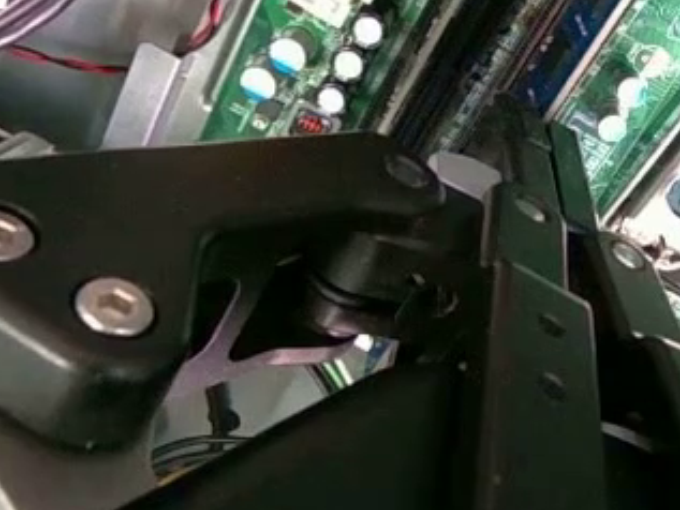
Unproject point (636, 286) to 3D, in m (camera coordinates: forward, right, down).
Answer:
(0.120, 0.043, 0.005)

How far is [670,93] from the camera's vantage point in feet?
0.57

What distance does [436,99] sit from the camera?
180 mm

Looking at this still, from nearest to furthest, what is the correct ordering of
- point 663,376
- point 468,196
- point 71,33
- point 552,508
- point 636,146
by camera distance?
point 552,508
point 663,376
point 468,196
point 636,146
point 71,33

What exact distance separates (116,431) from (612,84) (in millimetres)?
136

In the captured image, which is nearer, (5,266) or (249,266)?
(5,266)

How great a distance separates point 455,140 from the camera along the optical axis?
186 mm

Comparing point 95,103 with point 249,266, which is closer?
point 249,266

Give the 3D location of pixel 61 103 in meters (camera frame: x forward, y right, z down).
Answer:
(0.225, -0.070, -0.039)

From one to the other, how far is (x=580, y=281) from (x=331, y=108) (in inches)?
3.10

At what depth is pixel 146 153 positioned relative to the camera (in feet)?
0.32

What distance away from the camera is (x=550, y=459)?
0.247 feet

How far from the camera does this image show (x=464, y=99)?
0.591 feet

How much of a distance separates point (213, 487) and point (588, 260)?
0.07m

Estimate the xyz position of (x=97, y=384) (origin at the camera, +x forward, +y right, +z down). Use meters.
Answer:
(0.073, -0.019, 0.010)

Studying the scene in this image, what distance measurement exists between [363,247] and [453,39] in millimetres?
77

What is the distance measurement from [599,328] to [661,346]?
0.042 feet

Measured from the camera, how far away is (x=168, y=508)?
0.07 m

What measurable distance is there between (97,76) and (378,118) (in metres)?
0.08

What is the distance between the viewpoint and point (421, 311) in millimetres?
113

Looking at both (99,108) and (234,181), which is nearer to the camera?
(234,181)

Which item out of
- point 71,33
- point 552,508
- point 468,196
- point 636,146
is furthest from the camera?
point 71,33

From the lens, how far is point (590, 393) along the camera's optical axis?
0.09m
